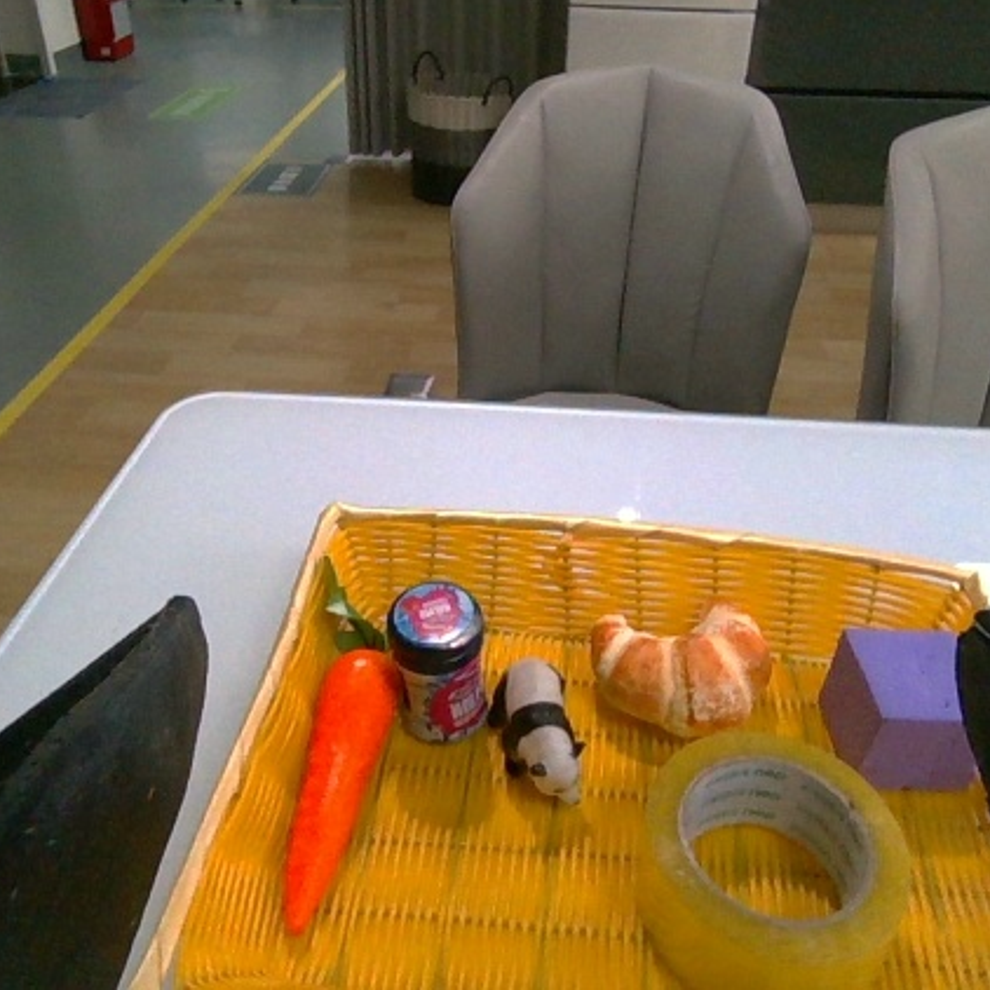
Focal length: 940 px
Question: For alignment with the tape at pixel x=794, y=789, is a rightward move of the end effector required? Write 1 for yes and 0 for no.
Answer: 1

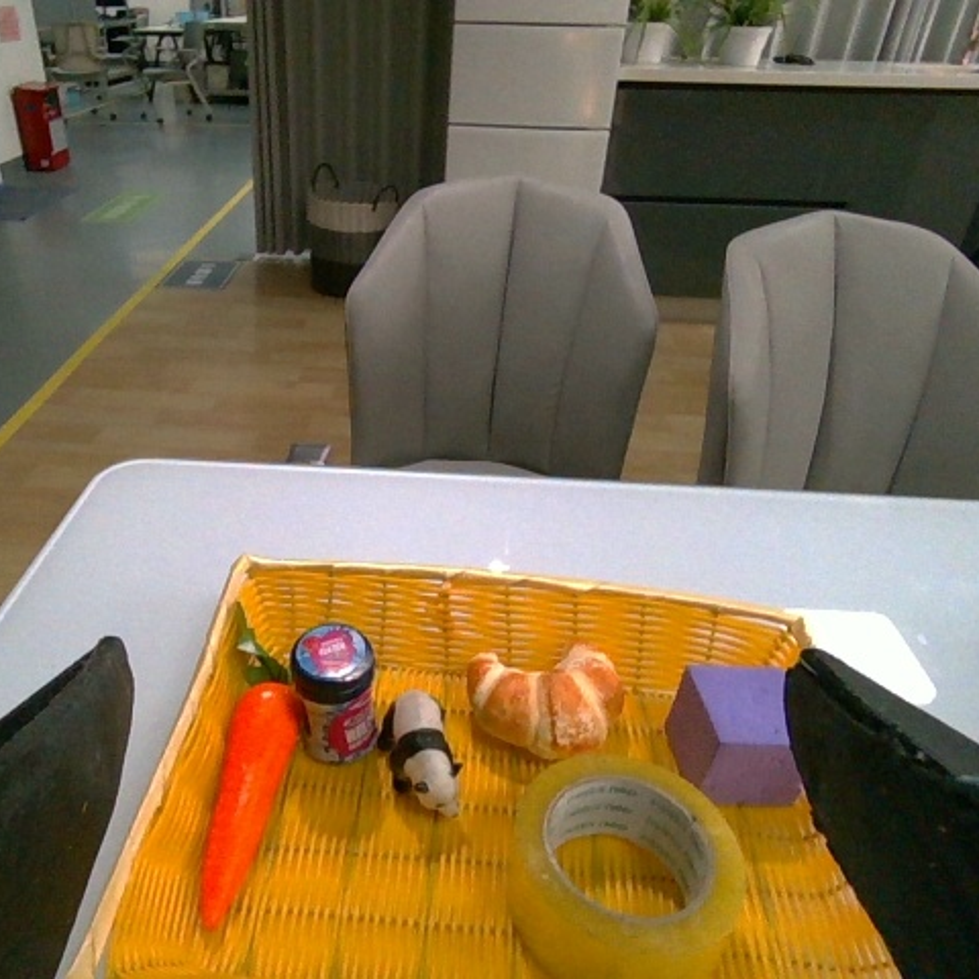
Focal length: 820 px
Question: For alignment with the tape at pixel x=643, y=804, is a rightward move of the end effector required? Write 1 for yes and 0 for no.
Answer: 1

